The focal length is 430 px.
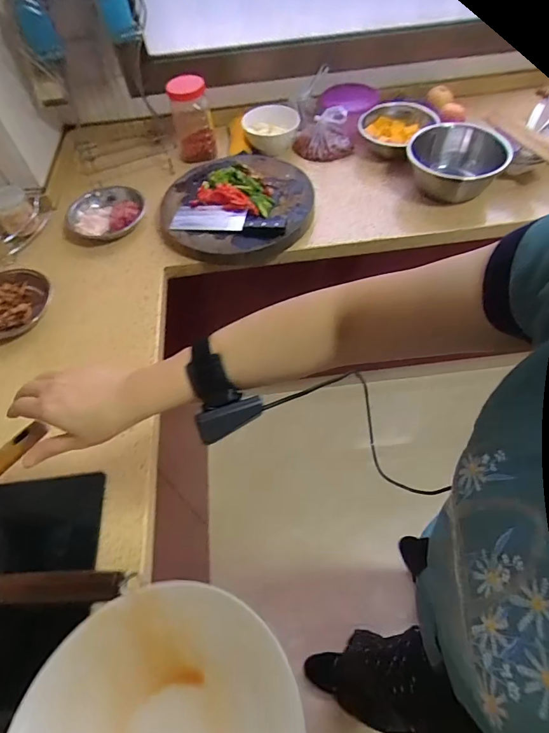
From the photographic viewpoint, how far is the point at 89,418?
407 mm

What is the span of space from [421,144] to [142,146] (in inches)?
32.07

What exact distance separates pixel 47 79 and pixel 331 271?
848 millimetres

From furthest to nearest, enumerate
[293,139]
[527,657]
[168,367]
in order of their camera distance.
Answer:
[293,139]
[168,367]
[527,657]

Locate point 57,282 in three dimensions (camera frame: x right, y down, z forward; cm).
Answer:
(-51.2, -19.9, 100.4)

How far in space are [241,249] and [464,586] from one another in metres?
0.812

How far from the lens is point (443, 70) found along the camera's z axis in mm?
1255

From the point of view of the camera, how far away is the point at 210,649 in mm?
319

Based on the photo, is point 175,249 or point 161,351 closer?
point 161,351

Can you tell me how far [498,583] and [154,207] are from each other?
1068 mm

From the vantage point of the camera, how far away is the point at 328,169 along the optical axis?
3.950ft

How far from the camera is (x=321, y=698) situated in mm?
1166

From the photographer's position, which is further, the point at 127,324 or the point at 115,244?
the point at 115,244

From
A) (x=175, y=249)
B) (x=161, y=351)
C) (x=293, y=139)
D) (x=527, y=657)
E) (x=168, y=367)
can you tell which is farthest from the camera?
(x=293, y=139)

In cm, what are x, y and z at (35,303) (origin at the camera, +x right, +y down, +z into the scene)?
(-55.1, -14.6, 98.2)

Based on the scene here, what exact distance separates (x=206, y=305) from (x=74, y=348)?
1.211 feet

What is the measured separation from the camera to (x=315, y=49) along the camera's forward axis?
1.187 metres

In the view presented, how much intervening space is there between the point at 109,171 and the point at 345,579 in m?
1.411

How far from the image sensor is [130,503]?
0.701 meters

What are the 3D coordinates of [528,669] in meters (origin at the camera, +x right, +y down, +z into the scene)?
(0.149, 0.178, 0.250)

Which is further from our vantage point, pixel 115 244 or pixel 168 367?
pixel 115 244

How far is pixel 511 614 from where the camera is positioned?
0.273m

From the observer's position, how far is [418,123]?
3.930ft
